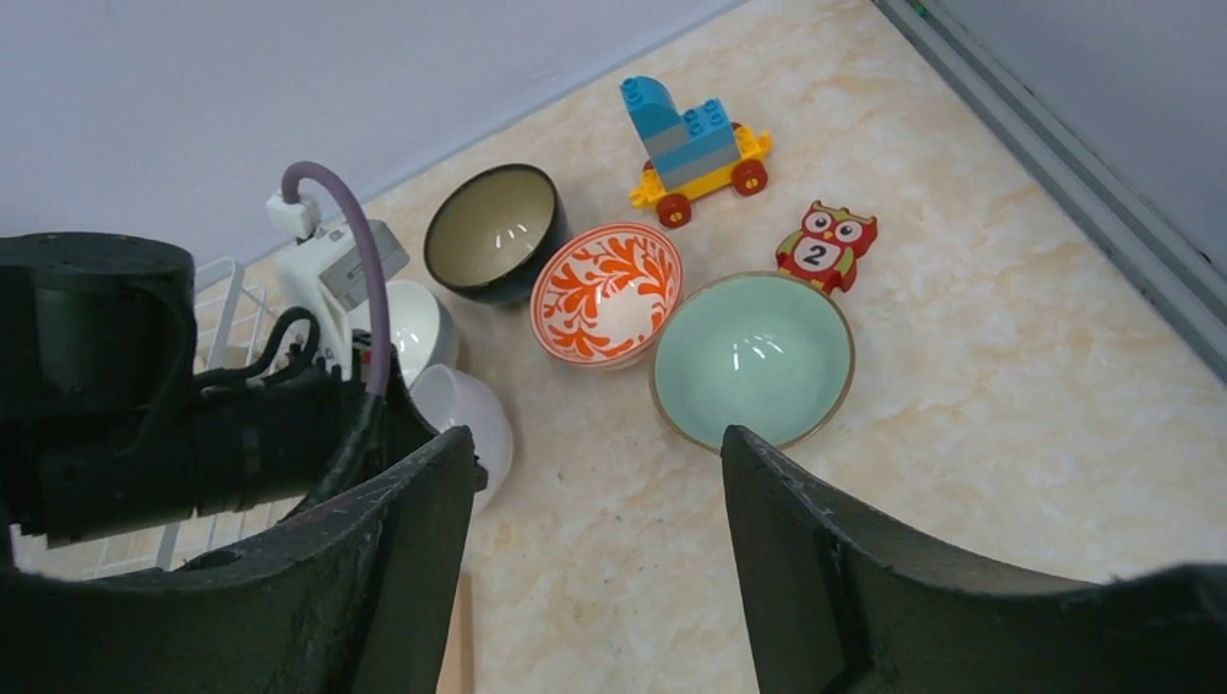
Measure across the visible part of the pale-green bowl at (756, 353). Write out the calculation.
Real span ≈ 11.8 cm
Edge pixels: (653, 365), (854, 356)
Span in pixels = sqrt((854 - 653)^2 + (365 - 356)^2) = 201 px
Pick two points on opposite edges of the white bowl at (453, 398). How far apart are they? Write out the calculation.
Real span ≈ 9.5 cm
Edge pixels: (435, 364), (500, 484)
Span in pixels = sqrt((500 - 435)^2 + (484 - 364)^2) = 136 px
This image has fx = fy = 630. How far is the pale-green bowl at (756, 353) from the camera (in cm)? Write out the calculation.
Distance from the camera = focal length * real span / span in pixels = 630 * 11.8 / 201 = 37.0 cm
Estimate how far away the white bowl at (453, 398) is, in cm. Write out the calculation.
Distance from the camera = focal length * real span / span in pixels = 630 * 9.5 / 136 = 44.0 cm
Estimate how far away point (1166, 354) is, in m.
0.342
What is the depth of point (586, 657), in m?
0.386
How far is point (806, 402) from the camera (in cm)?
38.1
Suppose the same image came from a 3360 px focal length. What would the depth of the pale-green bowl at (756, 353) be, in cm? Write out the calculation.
Distance from the camera = focal length * real span / span in pixels = 3360 * 11.8 / 201 = 197.3 cm
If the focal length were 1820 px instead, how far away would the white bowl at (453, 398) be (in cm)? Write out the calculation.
Distance from the camera = focal length * real span / span in pixels = 1820 * 9.5 / 136 = 127.1 cm
